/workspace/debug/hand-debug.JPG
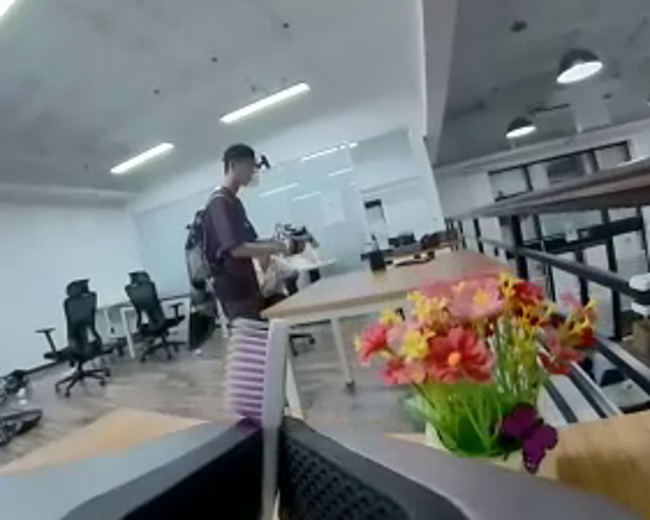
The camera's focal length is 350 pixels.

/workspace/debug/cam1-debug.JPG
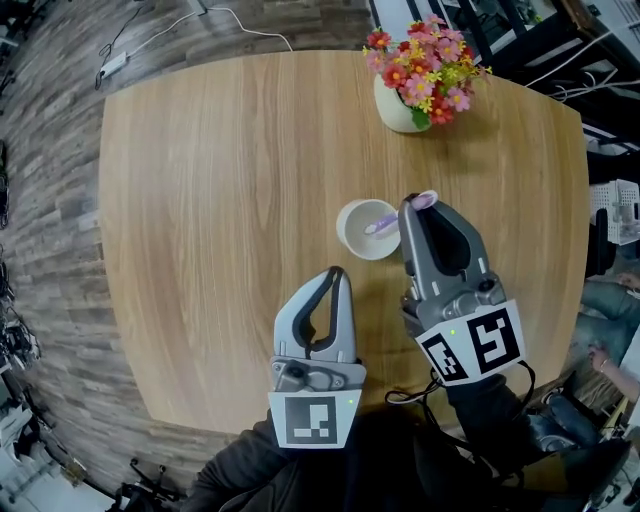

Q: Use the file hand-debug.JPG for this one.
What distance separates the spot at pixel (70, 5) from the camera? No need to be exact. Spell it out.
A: two hundred fifteen centimetres
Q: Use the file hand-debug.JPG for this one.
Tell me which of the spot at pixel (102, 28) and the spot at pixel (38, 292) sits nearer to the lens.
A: the spot at pixel (102, 28)
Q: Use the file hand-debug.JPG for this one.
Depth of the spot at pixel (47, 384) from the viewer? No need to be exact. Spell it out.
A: three hundred thirty-nine centimetres
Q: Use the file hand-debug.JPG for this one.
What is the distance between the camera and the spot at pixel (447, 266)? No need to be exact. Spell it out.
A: one hundred sixty-eight centimetres
